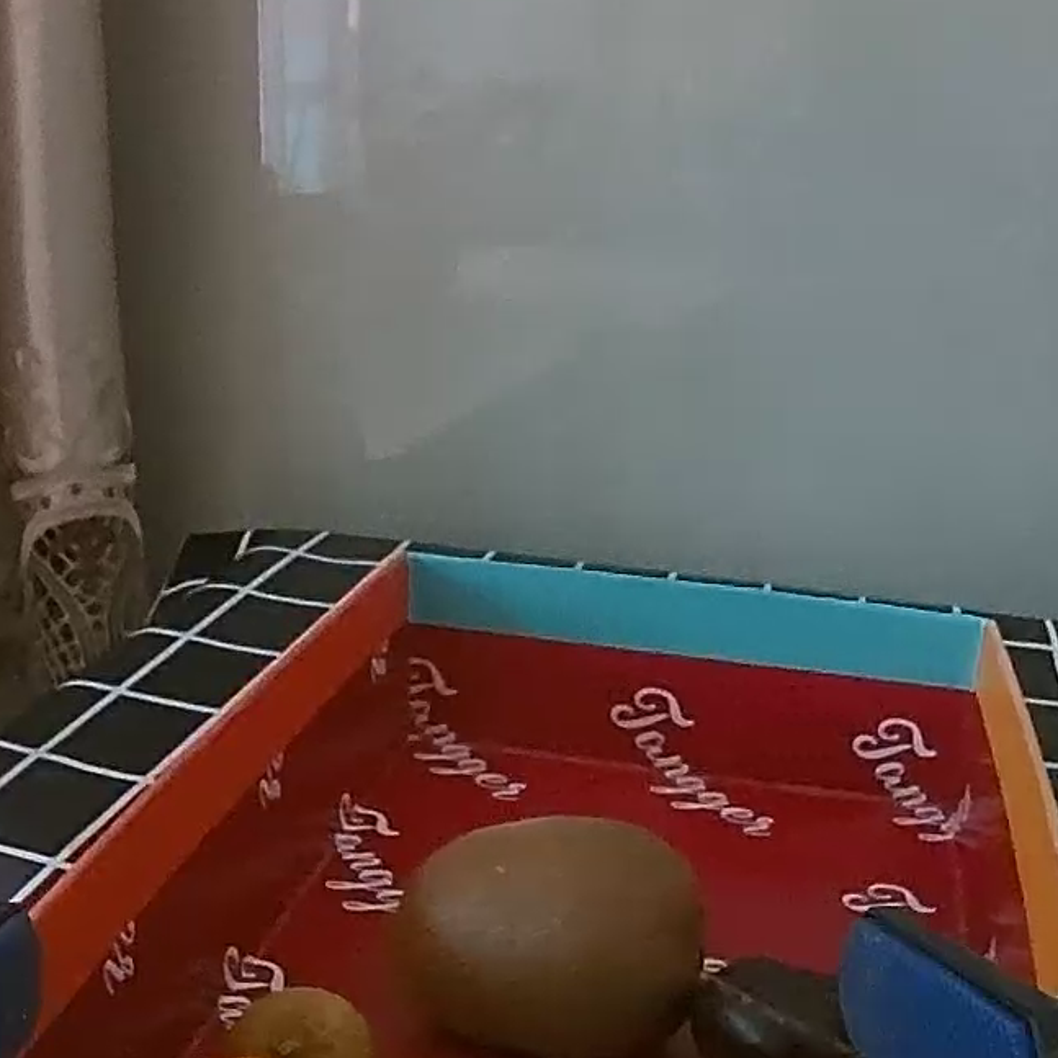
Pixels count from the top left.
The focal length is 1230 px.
Q: Which direction should the dark wrinkled fruit at (769, 1022) be nudged, left or right, to bring it sideways toward the brown fruit at (550, 934) in the picture?
A: left
Q: In image terms, which way, left or right, should the gripper shift to go from the brown fruit at (550, 934) over to the dark wrinkled fruit at (769, 1022)?
A: right
